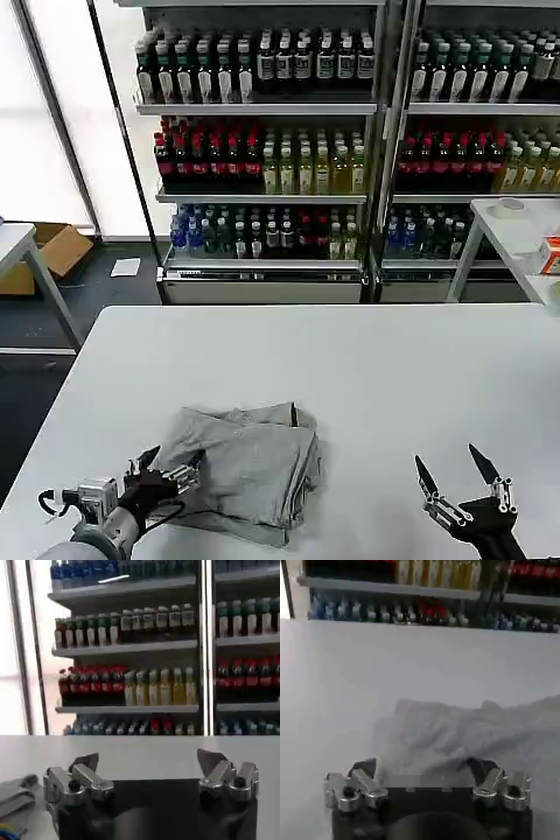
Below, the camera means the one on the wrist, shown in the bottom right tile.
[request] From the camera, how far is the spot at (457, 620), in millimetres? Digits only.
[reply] 1411
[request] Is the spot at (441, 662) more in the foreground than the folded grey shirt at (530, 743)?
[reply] nope
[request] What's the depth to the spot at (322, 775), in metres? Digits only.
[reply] 0.221
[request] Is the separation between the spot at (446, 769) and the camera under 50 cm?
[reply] yep
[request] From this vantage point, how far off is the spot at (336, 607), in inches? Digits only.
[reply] 50.7
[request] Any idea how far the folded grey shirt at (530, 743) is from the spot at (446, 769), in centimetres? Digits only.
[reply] 10.9
